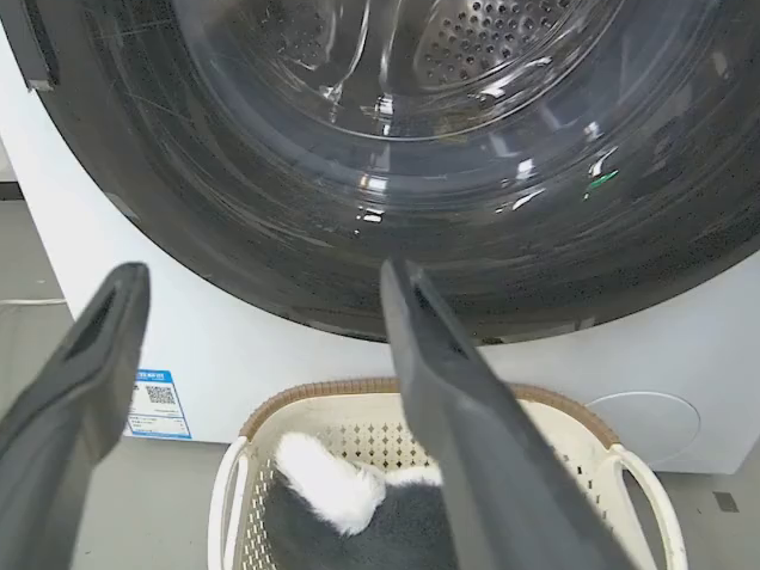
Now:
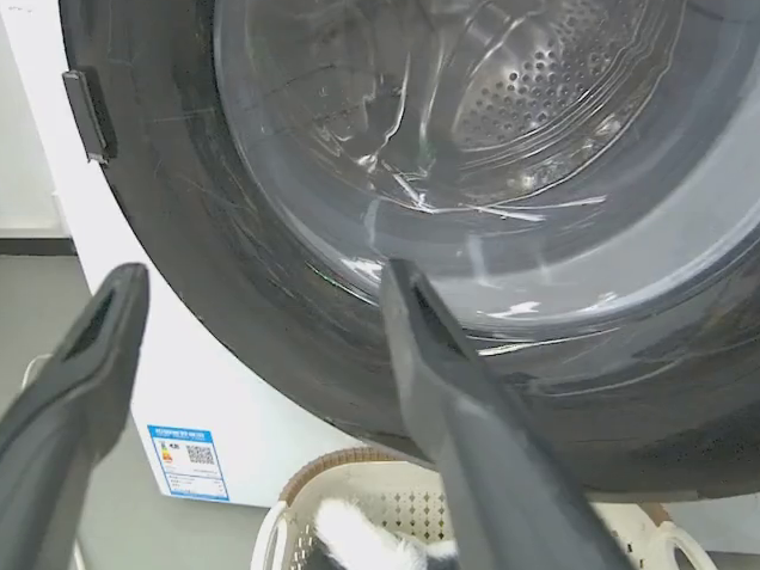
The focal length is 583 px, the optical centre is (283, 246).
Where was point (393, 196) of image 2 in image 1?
[357, 128]
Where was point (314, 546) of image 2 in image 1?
[275, 479]
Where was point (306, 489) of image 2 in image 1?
[267, 424]
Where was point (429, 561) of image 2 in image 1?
[387, 488]
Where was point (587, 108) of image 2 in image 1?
[548, 41]
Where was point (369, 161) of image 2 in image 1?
[334, 93]
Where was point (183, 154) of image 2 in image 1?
[128, 81]
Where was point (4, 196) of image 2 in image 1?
out of view
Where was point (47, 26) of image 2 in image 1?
out of view
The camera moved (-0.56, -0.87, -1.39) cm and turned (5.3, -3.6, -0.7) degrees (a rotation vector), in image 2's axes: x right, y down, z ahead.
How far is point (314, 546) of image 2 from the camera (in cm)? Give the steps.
In image 1: (275, 479)
Lens distortion: small
Corrected for the turn = (275, 479) rotated by (-5.3, 3.6, 0.7) degrees = (309, 545)
Disparity in x = 309 - 314 = -5 px, too small to triangulate
Depth by eye ~ 48.3 cm
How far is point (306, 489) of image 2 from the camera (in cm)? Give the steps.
In image 1: (267, 424)
Lens distortion: small
Corrected for the turn = (267, 424) rotated by (-5.3, 3.6, 0.7) degrees = (301, 485)
Disparity in x = 301 - 306 = -5 px, too small to triangulate
Depth by eye ~ 48.8 cm
